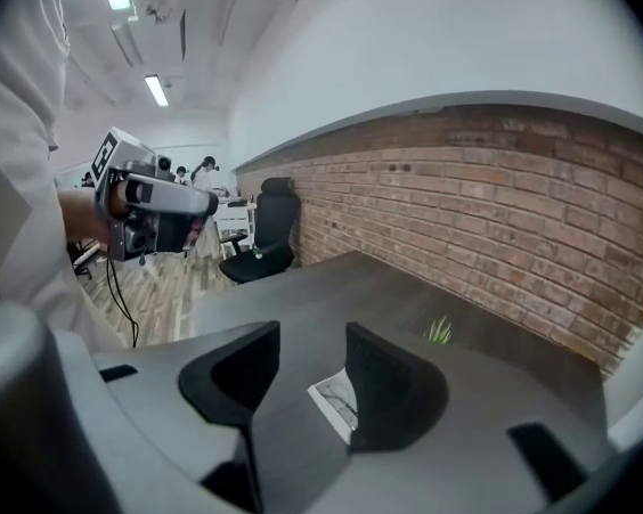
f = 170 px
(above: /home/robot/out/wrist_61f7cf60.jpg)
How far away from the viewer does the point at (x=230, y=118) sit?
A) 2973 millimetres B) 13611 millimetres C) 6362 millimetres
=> A) 2973 millimetres
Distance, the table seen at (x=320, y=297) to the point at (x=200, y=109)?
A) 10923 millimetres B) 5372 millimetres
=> B) 5372 millimetres
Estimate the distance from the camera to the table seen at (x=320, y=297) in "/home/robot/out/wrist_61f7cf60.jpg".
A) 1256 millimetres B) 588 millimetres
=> B) 588 millimetres
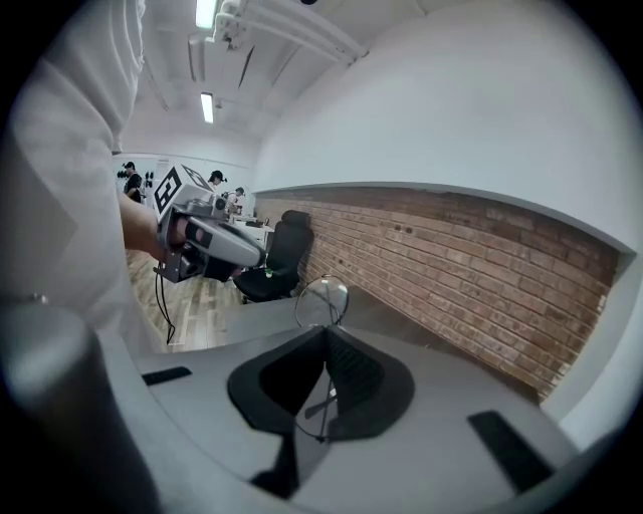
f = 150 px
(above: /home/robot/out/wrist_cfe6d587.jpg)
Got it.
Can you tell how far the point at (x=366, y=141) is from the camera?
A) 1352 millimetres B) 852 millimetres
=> B) 852 millimetres
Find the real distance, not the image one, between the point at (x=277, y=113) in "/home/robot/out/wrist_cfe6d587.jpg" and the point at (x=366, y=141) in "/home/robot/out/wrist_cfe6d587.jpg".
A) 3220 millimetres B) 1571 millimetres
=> A) 3220 millimetres
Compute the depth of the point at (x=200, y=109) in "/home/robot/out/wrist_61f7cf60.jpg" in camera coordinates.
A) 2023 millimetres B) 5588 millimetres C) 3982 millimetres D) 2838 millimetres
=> D) 2838 millimetres
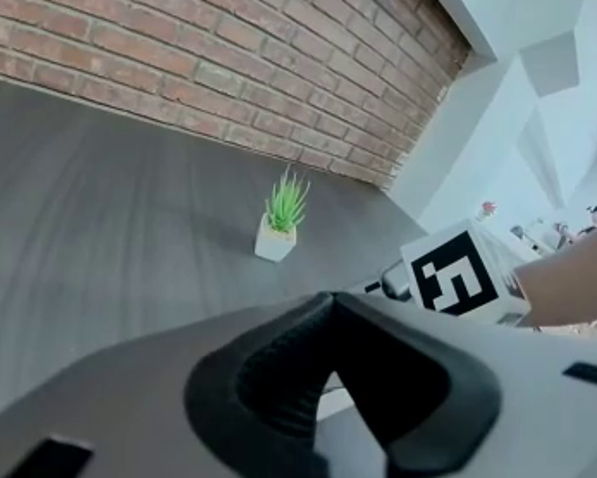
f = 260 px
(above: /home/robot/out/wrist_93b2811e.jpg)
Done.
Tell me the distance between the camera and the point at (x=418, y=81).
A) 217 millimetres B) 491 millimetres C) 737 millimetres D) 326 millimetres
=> C) 737 millimetres
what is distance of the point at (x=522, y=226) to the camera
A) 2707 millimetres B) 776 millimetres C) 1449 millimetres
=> A) 2707 millimetres
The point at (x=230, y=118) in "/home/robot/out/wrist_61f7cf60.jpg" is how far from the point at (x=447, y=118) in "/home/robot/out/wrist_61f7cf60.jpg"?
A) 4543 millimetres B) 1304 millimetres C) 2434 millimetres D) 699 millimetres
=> A) 4543 millimetres
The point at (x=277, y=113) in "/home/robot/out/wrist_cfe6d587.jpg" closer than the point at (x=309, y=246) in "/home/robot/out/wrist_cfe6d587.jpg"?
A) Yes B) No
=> B) No
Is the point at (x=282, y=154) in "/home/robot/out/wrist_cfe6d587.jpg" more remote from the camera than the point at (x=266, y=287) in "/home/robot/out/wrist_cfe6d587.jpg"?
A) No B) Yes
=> B) Yes
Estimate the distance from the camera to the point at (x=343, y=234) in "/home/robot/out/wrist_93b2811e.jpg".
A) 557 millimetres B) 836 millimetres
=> A) 557 millimetres
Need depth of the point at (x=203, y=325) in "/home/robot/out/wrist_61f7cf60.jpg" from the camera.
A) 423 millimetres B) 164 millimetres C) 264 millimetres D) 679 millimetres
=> A) 423 millimetres
